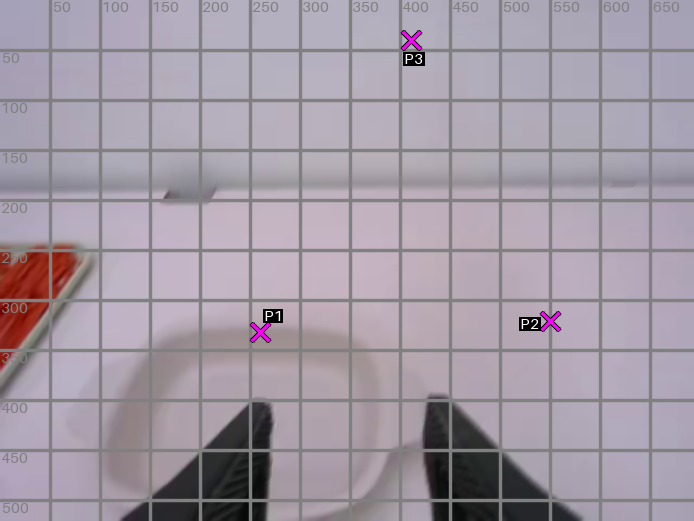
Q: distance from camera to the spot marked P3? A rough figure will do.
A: 456 mm
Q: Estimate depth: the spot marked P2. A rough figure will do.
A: 379 mm
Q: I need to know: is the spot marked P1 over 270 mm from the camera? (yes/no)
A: yes
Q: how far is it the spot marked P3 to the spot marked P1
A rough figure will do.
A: 347 mm
